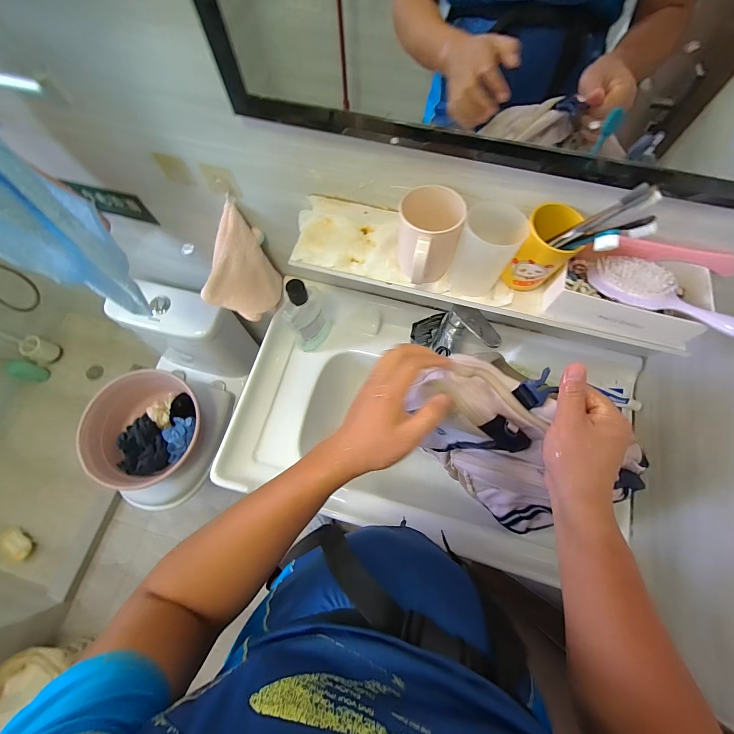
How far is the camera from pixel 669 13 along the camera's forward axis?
61.1cm

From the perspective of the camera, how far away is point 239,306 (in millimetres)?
717

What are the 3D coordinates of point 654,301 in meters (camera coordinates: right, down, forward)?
(0.360, -0.082, 0.412)

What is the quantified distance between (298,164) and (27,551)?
6.784 ft

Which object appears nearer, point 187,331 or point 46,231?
point 46,231

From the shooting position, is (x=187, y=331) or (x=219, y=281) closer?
(x=219, y=281)

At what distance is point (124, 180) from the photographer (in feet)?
2.07

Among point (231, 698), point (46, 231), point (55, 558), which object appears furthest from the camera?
point (55, 558)

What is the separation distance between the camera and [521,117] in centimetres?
55.1

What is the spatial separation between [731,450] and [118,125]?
3.437ft

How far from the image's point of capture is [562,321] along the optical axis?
18.73 inches

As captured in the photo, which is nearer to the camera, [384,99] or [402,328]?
[402,328]

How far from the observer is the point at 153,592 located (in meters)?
0.32

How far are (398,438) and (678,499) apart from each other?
546mm

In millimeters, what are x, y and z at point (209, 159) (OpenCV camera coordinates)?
(-256, -337, 535)

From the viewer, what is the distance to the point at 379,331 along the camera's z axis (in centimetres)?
79.7

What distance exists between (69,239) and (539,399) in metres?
0.62

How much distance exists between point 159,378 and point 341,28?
5.407 ft

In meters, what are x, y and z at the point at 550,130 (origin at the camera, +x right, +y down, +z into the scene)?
(0.311, -0.401, 0.559)

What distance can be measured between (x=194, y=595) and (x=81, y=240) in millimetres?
460

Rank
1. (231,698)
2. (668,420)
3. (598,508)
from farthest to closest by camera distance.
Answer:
(668,420)
(598,508)
(231,698)

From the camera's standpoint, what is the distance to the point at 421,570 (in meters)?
0.38

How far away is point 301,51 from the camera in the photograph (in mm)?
1608
